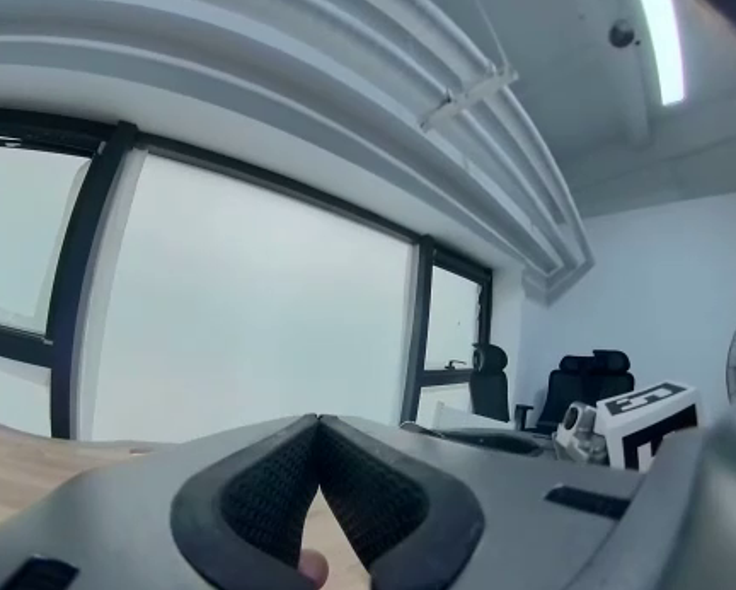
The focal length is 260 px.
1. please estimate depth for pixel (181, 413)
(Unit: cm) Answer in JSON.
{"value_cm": 78.2}
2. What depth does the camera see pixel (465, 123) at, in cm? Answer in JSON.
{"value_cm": 93.9}
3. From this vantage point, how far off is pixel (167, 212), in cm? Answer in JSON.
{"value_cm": 78.1}
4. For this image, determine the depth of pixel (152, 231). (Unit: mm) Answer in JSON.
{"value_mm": 743}
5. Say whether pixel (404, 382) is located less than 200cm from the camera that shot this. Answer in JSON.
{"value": true}
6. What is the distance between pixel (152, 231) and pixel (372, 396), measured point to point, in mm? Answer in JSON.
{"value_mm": 1337}
